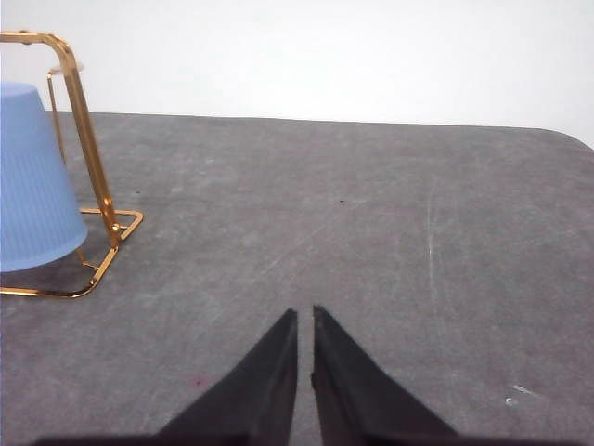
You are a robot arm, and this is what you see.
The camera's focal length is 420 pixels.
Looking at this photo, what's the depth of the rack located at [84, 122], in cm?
30.6
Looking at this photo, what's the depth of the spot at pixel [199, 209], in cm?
43.2
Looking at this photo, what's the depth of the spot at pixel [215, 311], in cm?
30.4
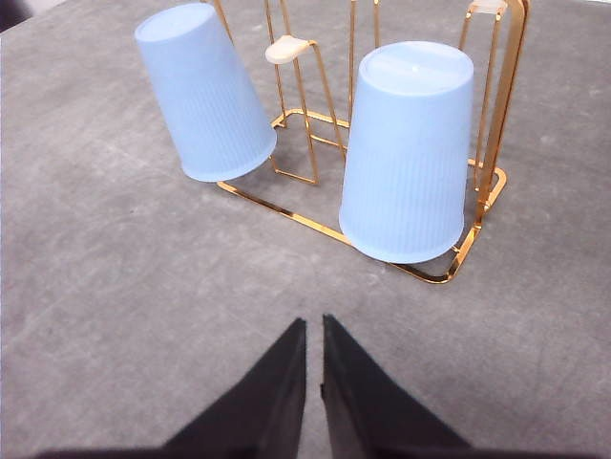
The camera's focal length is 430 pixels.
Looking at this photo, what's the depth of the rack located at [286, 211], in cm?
36.4
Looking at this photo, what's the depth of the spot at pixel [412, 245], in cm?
25.9
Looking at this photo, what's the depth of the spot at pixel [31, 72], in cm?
60.7
